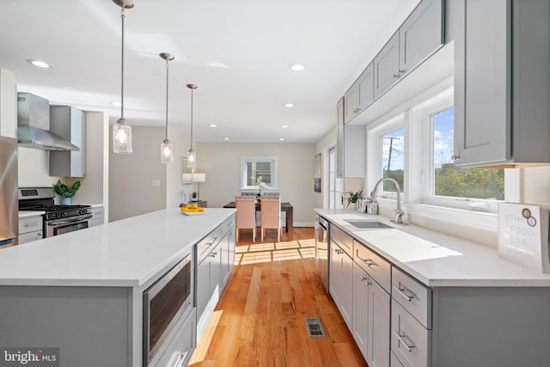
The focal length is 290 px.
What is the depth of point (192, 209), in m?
3.27
